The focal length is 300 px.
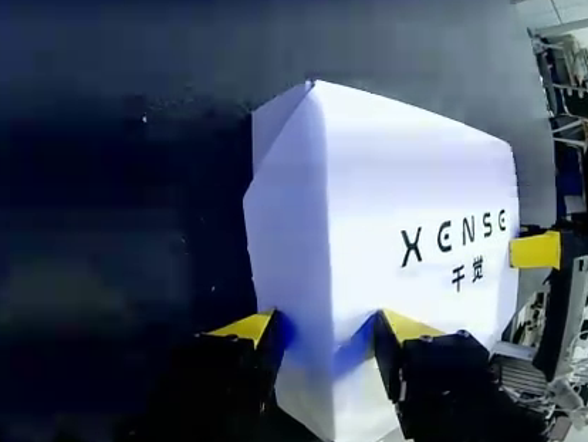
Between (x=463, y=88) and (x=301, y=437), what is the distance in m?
0.297

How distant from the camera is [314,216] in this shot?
0.092 metres

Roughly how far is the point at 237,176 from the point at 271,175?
0.023 meters

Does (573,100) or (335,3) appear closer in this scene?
(335,3)

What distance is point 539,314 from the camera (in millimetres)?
2588

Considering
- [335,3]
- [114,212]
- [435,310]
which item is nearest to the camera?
[114,212]

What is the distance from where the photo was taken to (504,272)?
17.1 cm

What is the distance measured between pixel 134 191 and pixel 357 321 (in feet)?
0.301

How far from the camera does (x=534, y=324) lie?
2.604 m

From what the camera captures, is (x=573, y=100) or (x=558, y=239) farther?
(x=573, y=100)

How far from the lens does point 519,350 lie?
1.042 m

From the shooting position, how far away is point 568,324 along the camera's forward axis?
0.863 metres

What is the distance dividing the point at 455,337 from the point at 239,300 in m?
0.083

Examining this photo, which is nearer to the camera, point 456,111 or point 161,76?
point 161,76

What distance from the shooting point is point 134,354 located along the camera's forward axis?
0.096 meters

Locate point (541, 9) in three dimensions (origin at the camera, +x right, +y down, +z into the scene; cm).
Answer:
(304.0, -266.3, 205.5)

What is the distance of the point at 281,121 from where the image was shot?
0.321 feet

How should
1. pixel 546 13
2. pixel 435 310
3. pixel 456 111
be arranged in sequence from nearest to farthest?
pixel 435 310 → pixel 456 111 → pixel 546 13

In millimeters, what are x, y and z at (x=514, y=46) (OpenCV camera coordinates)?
(386, -311, 358)

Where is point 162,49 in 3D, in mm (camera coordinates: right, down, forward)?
(-56, -68, 99)

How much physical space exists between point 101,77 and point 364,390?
6.19 inches

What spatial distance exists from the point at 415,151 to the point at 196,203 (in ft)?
0.291

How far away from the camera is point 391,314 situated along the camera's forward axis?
98mm
